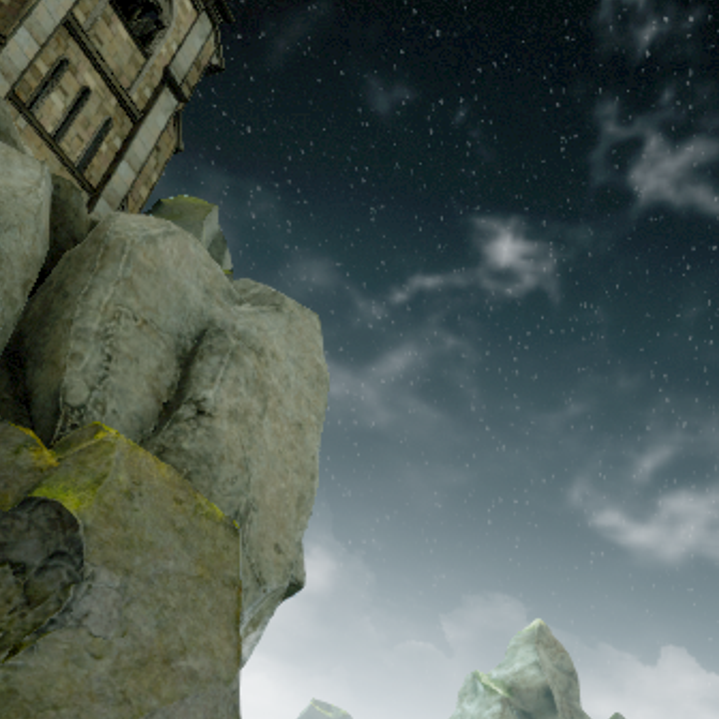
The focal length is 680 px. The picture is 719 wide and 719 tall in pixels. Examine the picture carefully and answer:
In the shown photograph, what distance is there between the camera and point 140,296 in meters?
15.4

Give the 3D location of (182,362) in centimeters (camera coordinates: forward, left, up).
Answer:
(1616, 422, -17)

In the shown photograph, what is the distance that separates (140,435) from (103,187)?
32.7ft

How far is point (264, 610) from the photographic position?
16.3m

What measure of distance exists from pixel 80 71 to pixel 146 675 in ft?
62.5

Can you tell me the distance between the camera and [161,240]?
16.2 m

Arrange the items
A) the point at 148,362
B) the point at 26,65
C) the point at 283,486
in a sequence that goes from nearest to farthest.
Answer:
1. the point at 148,362
2. the point at 283,486
3. the point at 26,65

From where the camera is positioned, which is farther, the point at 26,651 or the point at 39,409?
the point at 39,409

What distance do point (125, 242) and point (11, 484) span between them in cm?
728

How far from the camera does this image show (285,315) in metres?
19.7

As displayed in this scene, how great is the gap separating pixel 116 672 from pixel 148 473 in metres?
3.43

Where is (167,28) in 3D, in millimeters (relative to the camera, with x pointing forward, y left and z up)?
(25239, 6647, 10902)

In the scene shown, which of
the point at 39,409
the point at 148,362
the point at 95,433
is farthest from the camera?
the point at 148,362

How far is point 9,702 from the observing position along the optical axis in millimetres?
7010

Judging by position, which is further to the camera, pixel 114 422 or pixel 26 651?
pixel 114 422

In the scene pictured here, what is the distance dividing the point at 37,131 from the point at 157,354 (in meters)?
8.71

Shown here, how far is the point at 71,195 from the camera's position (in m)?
16.6

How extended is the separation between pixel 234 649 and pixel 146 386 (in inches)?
279

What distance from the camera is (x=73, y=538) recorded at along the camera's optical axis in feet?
28.7

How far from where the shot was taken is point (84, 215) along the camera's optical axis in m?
17.2

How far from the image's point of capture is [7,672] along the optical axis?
23.7 ft

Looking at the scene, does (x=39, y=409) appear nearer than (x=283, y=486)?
Yes

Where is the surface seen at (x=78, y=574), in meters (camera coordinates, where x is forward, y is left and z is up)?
(8.49, 3.75, -2.86)
